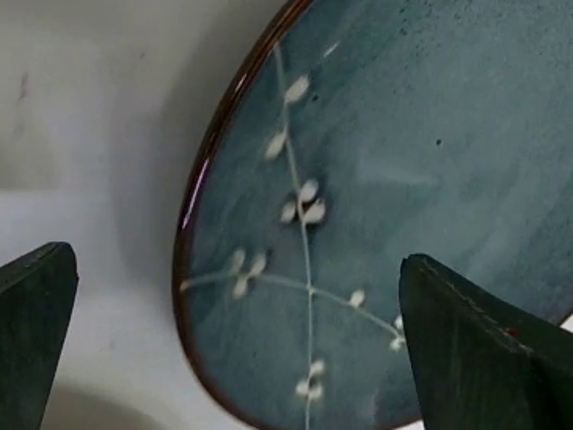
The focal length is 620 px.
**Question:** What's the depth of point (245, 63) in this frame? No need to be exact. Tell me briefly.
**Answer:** Point (245, 63) sits 6 inches from the camera.

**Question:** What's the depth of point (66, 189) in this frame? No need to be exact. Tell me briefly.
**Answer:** Point (66, 189) sits 6 inches from the camera.

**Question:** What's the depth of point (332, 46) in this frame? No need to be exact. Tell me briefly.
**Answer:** Point (332, 46) sits 6 inches from the camera.

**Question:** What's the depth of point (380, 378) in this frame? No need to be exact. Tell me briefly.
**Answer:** Point (380, 378) sits 10 inches from the camera.

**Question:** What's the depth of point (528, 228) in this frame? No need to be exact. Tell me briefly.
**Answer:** Point (528, 228) sits 10 inches from the camera.

